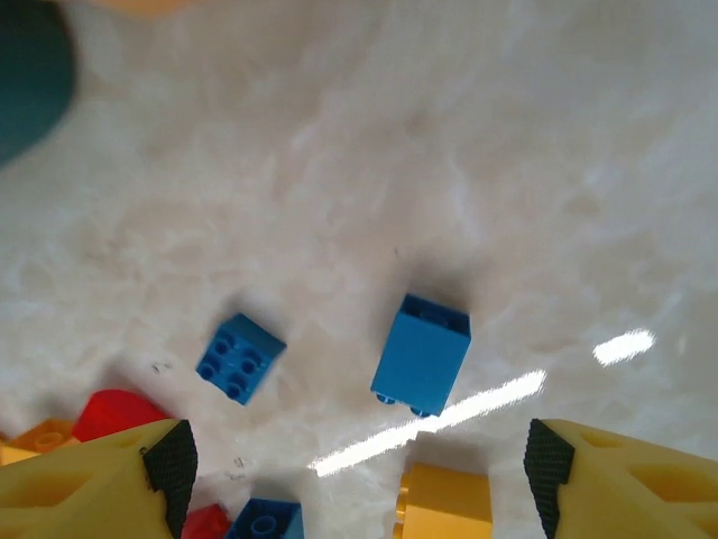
- the teal tub @ (28, 79) distance from viewpoint: 19 centimetres
- pixel (695, 226) vs pixel (521, 469) closest: Pixel (695, 226)
- depth at the blue brick @ (421, 353): 18 centimetres
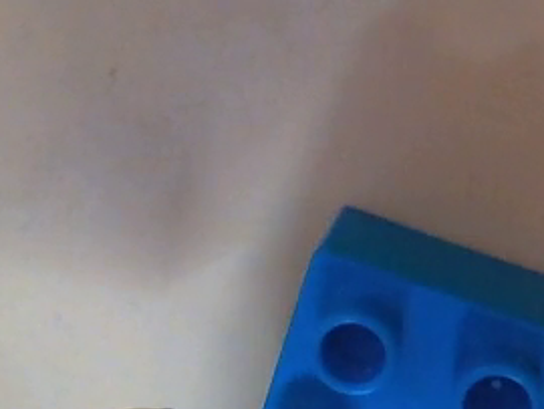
- pixel (351, 252) distance from viewpoint: 9 centimetres
- depth at pixel (101, 168): 11 centimetres
